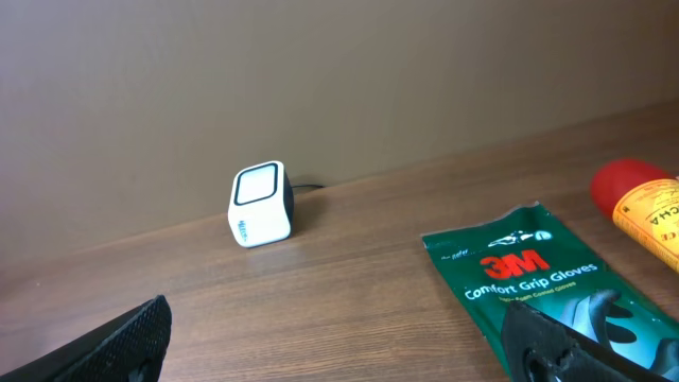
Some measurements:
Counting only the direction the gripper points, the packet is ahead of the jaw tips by 21 cm.
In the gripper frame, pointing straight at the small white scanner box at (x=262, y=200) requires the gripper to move down.
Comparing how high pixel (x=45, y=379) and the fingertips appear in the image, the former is lower.
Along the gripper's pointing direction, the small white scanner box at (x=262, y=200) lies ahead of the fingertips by 39 cm.
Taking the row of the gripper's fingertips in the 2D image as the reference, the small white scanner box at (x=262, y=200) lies above it.
